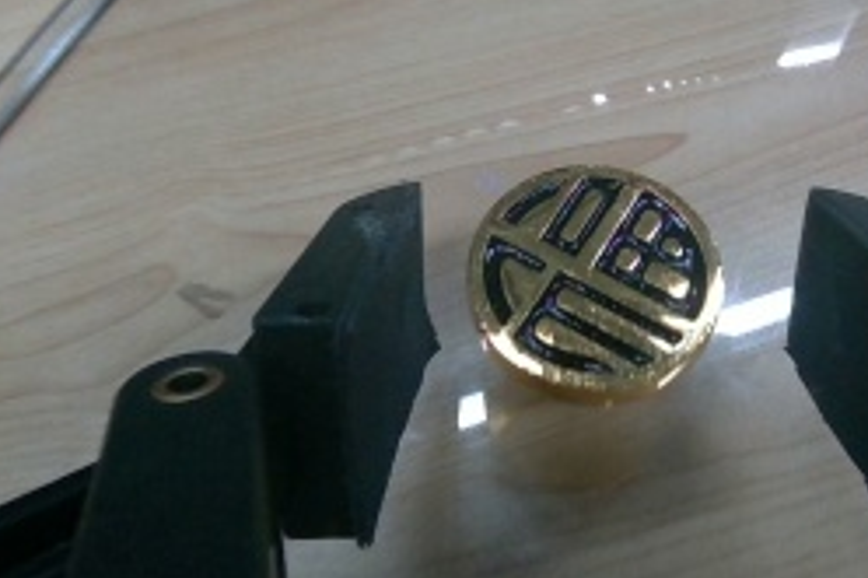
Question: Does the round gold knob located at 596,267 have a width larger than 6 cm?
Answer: No

